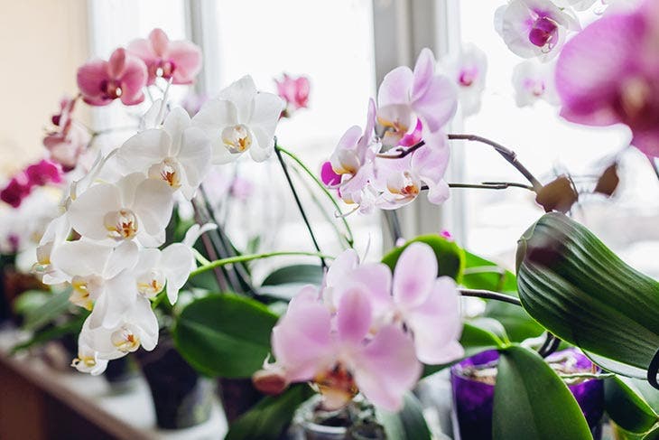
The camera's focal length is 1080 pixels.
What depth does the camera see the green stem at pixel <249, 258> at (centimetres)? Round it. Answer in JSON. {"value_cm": 91}
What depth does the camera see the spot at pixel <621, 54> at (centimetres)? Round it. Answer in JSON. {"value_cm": 58}
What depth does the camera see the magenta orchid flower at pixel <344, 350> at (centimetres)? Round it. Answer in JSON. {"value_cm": 62}
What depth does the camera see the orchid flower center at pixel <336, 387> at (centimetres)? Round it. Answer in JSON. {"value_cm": 62}
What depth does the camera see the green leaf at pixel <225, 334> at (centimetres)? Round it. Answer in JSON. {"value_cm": 112}
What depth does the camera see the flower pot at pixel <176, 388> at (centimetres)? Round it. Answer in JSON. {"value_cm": 147}
